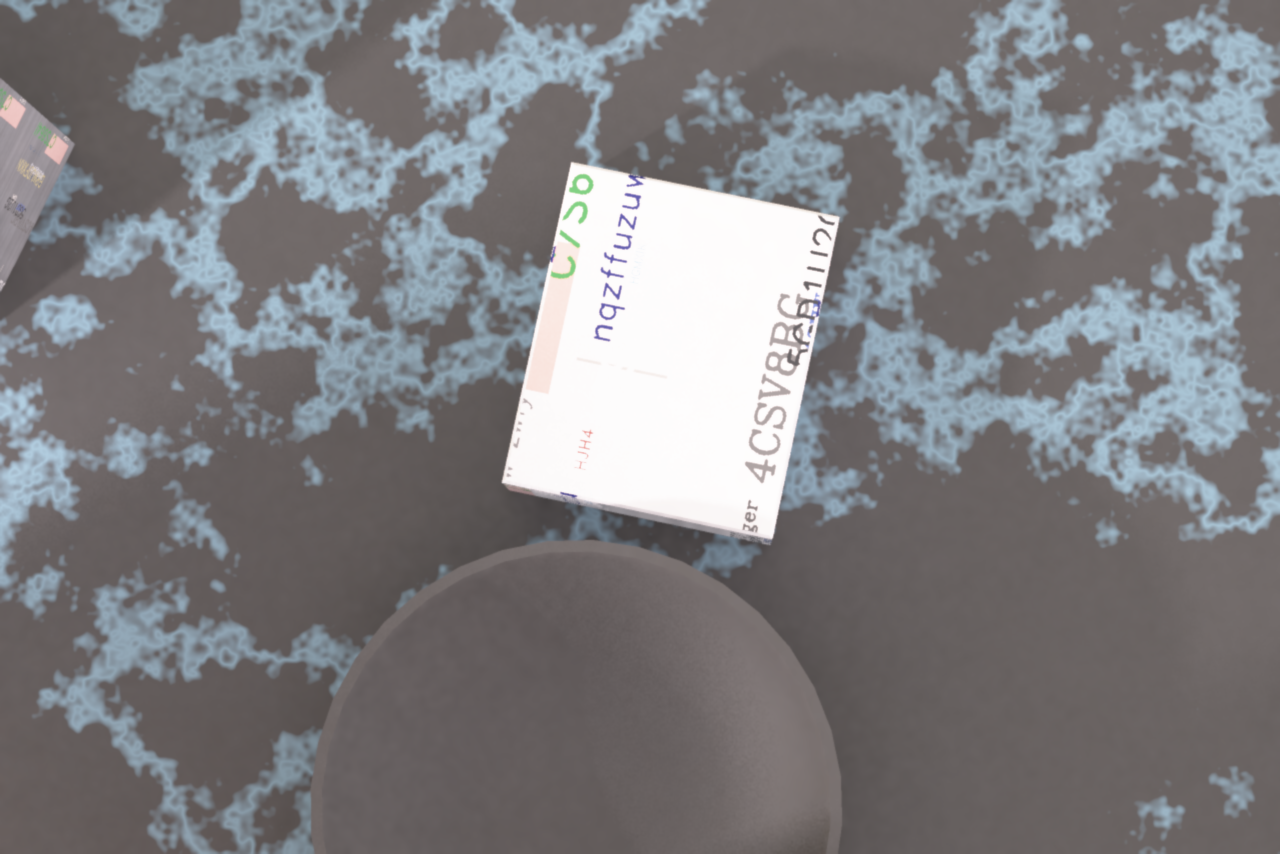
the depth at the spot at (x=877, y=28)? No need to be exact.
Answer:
About 836mm.
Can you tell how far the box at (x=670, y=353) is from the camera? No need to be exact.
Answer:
About 801mm.
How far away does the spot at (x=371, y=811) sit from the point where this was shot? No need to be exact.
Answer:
About 803mm.
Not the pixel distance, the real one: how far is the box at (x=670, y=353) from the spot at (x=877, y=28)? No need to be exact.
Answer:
About 113mm.
